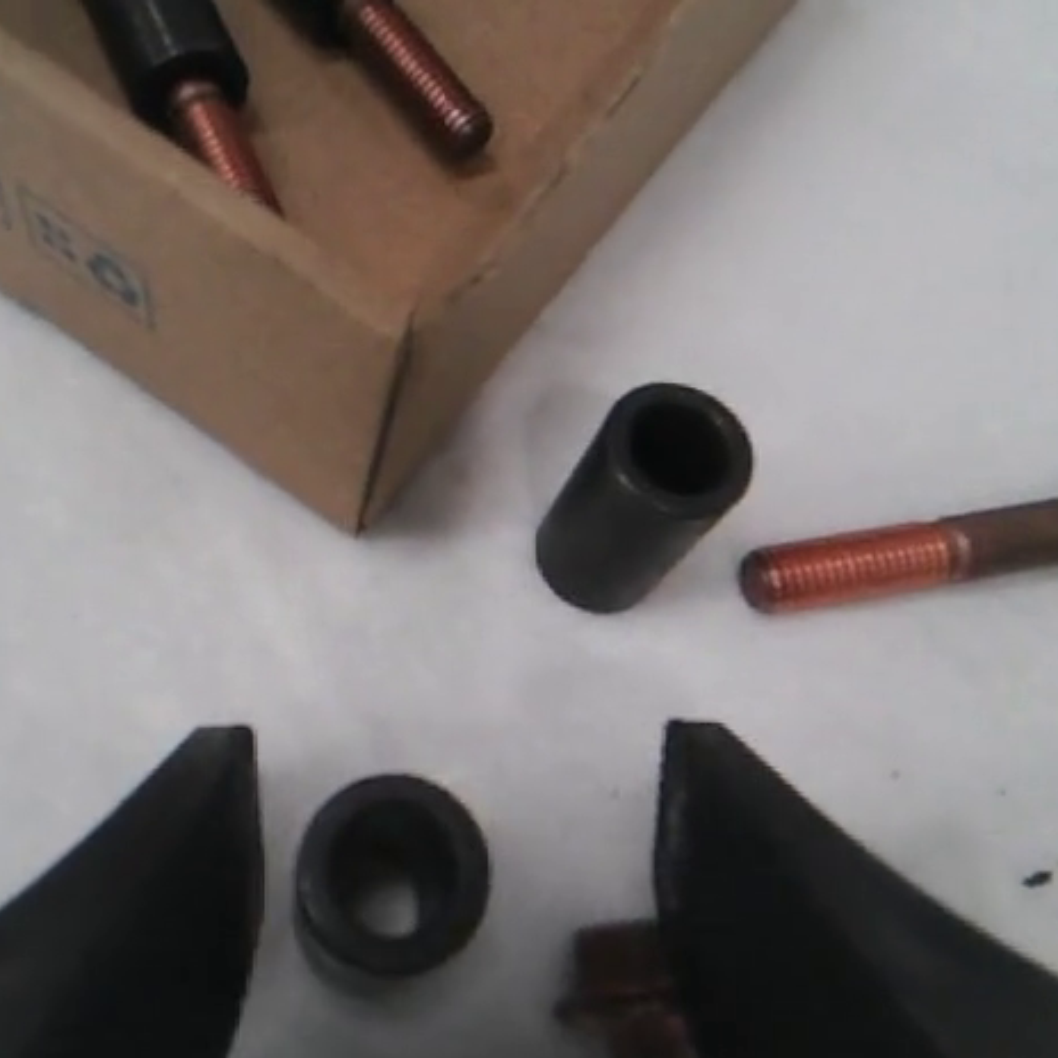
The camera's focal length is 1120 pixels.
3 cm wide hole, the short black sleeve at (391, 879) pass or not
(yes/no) yes
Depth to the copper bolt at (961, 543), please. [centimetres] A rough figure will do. Approximately 16 cm.
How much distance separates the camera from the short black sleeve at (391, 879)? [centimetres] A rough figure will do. The depth is 14 cm.
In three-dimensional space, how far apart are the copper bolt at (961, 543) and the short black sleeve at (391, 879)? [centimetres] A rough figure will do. Somewhere around 9 cm.
